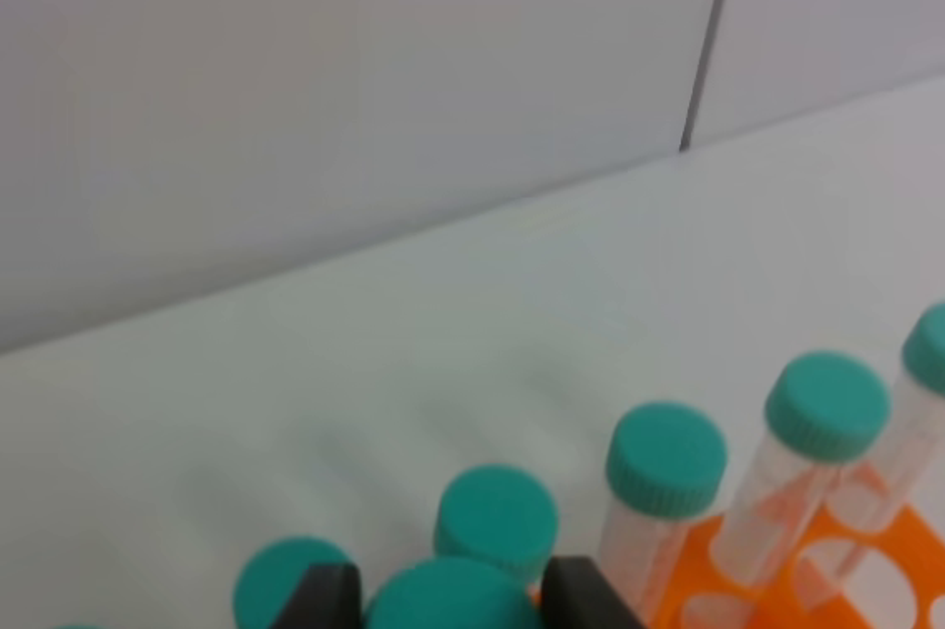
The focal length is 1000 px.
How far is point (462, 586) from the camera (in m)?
0.111
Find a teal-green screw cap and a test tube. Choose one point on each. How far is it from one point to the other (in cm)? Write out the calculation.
Teal-green screw cap: pixel (826, 404), depth ≈ 18.0 cm
Test tube: pixel (499, 516), depth ≈ 16.0 cm
Gap in the image plane ≈ 6.2 cm
Depth gap = 18.0 − 16.0 = 2.0 cm
Straight-line distance = √(gap in the image plane² + depth gap²) = √(6.2² + 2.0²) = 6.5 cm
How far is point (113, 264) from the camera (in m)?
0.361
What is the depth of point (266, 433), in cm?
33.0
